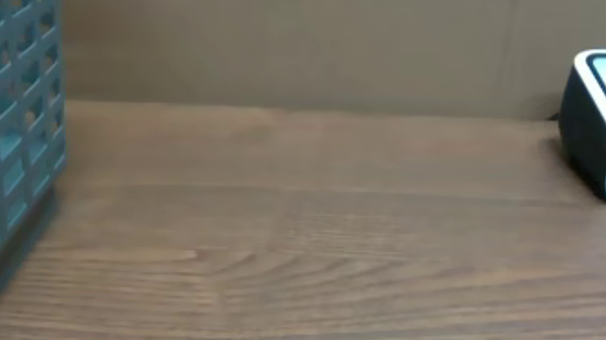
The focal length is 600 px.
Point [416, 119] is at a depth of 60.8cm.
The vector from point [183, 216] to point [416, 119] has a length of 27.8cm.
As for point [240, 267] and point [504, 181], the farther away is point [504, 181].
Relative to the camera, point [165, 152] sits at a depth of 52.6cm.
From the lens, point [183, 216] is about 43.7cm away.
